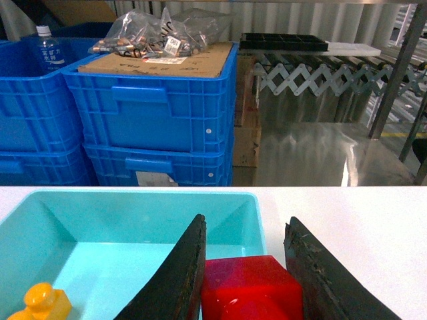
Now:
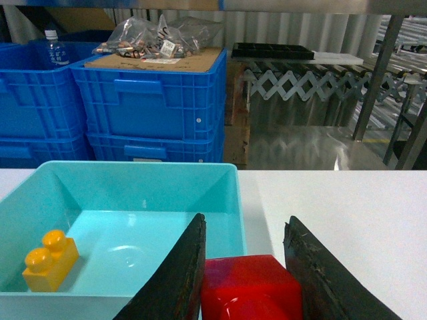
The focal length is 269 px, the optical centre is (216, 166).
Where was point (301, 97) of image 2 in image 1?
[314, 92]
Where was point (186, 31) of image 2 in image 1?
[192, 25]
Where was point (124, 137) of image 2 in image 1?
[125, 148]
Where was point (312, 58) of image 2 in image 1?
[326, 49]
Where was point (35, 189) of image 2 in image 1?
[19, 227]
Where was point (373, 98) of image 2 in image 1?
[394, 94]
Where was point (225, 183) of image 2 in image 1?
[243, 214]
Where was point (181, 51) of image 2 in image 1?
[187, 48]
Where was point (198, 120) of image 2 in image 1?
[208, 131]
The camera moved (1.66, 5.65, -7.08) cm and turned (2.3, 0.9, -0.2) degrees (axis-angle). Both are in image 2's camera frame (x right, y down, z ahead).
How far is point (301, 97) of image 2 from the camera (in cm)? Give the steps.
In image 1: (314, 92)
Lens distortion: small
With the camera's turn undone = (314, 92) rotated by (-2.3, -0.9, 0.2) degrees = (309, 104)
Disparity in x = 309 - 301 = 8 px, too small to triangulate
Depth by eye ~ 151.3 cm
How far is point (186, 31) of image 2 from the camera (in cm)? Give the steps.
In image 1: (192, 25)
Lens distortion: small
With the camera's turn undone = (192, 25) rotated by (-2.3, -0.9, 0.2) degrees = (189, 38)
Disparity in y = 38 - 31 = 7 px, too small to triangulate
Depth by eye ~ 81.6 cm
